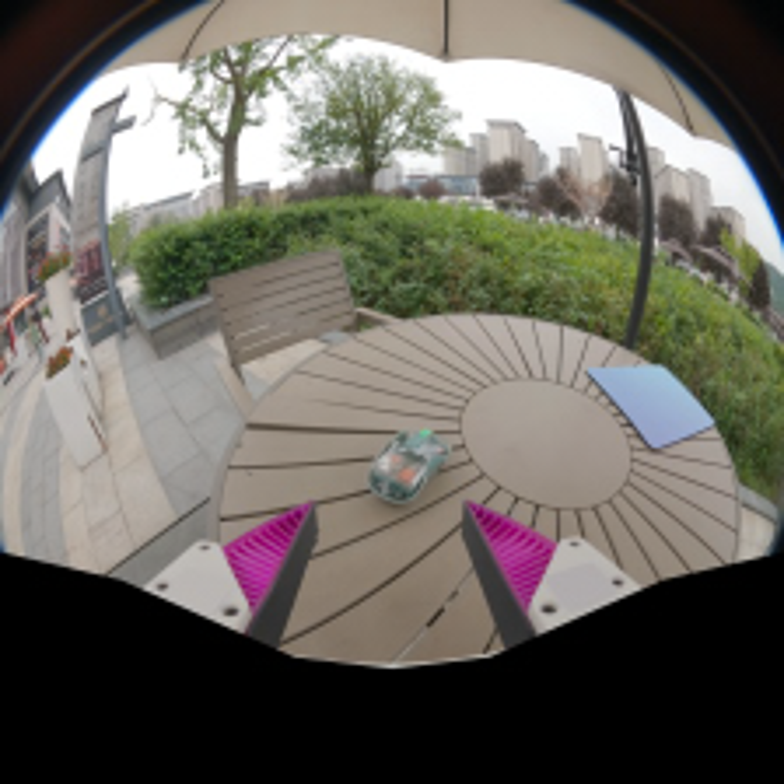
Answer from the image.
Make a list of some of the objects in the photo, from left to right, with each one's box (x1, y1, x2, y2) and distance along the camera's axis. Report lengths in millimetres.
1. brown wooden chair: [210, 252, 399, 378]; 956 mm
2. clear plastic container: [368, 430, 452, 504]; 291 mm

